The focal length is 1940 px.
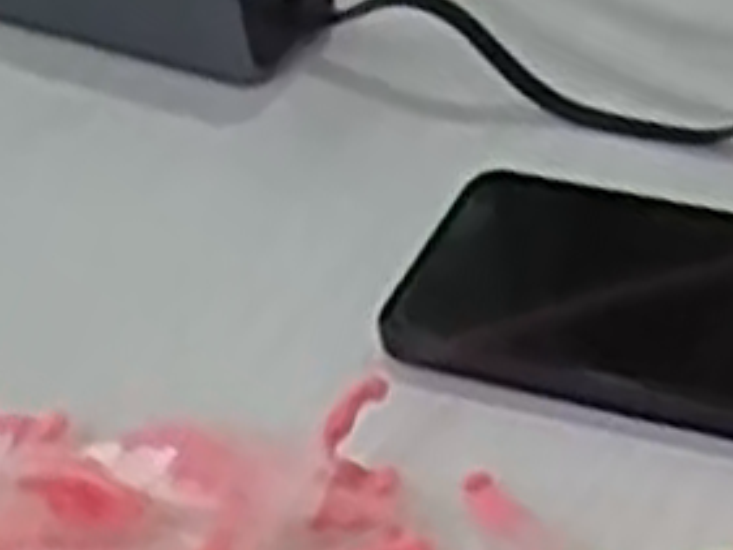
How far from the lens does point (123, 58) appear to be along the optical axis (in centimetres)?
63.6

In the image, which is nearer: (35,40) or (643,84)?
(35,40)

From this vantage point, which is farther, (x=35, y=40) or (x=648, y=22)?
(x=648, y=22)

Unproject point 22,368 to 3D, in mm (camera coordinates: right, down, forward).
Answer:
(-94, 26, 545)

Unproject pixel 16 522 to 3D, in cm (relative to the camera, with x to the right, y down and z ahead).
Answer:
(-8.2, 5.9, 47.0)

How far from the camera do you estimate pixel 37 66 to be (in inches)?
25.16

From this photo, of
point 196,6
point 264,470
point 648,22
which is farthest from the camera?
point 648,22

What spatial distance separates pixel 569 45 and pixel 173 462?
0.340 metres

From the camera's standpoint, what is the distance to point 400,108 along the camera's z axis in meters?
0.598

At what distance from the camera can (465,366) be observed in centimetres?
49.8

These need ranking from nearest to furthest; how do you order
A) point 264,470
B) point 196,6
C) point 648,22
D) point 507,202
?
1. point 264,470
2. point 507,202
3. point 196,6
4. point 648,22

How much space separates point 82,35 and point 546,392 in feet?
0.782

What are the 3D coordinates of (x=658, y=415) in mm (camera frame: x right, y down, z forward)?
(72, 35, 478)

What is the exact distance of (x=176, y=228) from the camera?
22.44 inches

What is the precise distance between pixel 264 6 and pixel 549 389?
0.614 feet

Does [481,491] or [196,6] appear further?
[196,6]

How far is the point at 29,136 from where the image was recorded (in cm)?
59.9

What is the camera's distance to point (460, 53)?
1.925ft

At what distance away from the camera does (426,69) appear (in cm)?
59.6

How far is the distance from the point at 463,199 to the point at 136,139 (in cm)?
11.1

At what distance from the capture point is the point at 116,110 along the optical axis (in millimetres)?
612

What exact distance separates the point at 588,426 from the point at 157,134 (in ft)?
0.619
